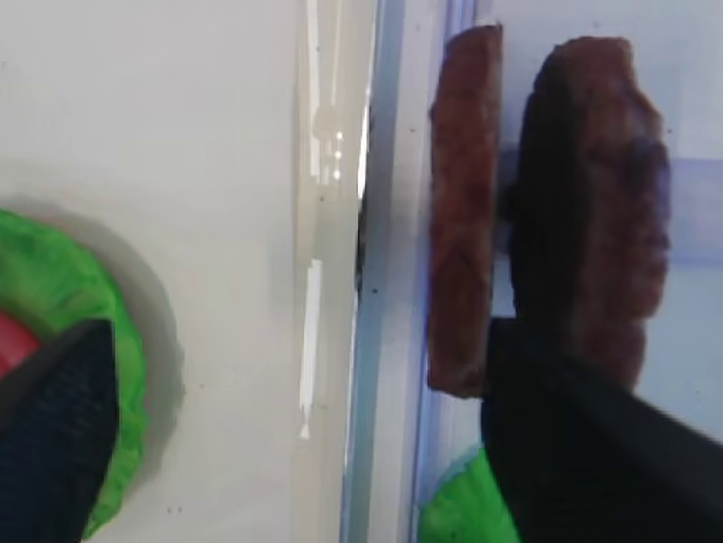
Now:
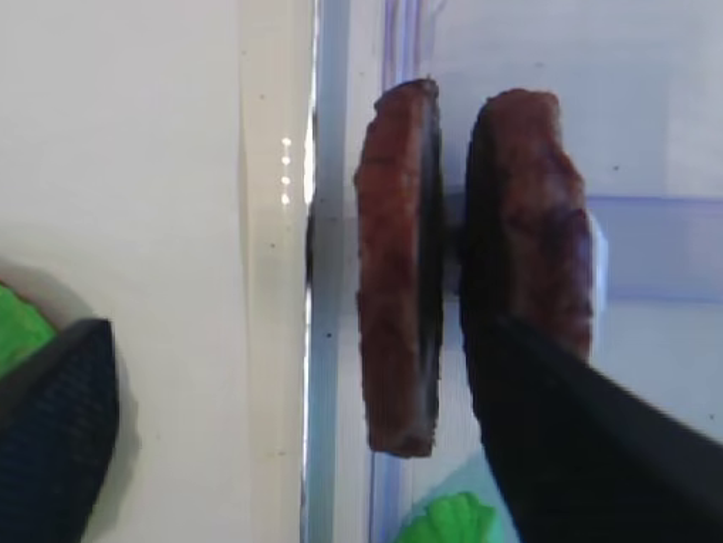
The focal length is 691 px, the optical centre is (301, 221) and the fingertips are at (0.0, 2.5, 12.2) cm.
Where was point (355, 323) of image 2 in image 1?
[417, 266]
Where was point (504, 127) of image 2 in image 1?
[578, 69]
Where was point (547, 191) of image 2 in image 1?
[627, 125]
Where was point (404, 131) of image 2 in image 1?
[482, 65]
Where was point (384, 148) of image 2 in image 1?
[461, 82]
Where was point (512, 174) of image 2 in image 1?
[588, 112]
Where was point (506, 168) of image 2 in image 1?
[582, 107]
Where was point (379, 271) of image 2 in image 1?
[455, 200]
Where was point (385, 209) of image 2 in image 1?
[463, 140]
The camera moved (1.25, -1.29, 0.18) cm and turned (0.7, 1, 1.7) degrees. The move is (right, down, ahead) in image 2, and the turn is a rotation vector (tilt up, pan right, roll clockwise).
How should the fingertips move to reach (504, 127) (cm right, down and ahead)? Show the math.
In image 1: (578, 69)
Lens distortion: small
Without the rotation = (578, 69) rotated by (-0.7, -1, -1.7) degrees = (559, 71)
Disparity in y = 71 - 127 = -56 px
Pixels from centre = 71 - 221 = -150 px
Depth = (focal length * move down - pixels from centre * move ahead) / disparity = (691 * (-1.29) - (-150) * 0.18) / (-56) = (-891.39 - (-27)) / (-56) = -864.39 / (-56) = 15.4 cm
Right of the camera = (x - centre x) * depth / focal length = (504 - 301) * 15.4 / 691 = 4.5 cm
Down from the camera = (y - centre y) * depth / focal length = (127 - 221) * 15.4 / 691 = -2.1 cm
From the fingertips = (right, down, depth) - fingertips = (4.5, -2.1, 15.4) - (0.0, 2.5, 12.2) = (4.5, -4.6, 3.2) cm
Between the fingers? no
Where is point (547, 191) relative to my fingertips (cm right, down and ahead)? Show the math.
In image 1: (627, 125)
Lens distortion: small
Without the rotation = (627, 125) rotated by (-0.7, -1, -1.7) degrees = (609, 125)
Disparity in y = 125 - 191 = -66 px
Pixels from centre = 125 - 221 = -96 px
Depth = (focal length * move down - pixels from centre * move ahead) / disparity = (691 * (-1.29) - (-96) * 0.18) / (-66) = (-891.39 - (-17.28)) / (-66) = -874.11 / (-66) = 13.2 cm
Right of the camera = (x - centre x) * depth / focal length = (547 - 301) * 13.2 / 691 = 4.7 cm
Down from the camera = (y - centre y) * depth / focal length = (191 - 221) * 13.2 / 691 = -0.6 cm
From the fingertips = (right, down, depth) - fingertips = (4.7, -0.6, 13.2) - (0.0, 2.5, 12.2) = (4.7, -3.1, 1.0) cm
Between the fingers? no
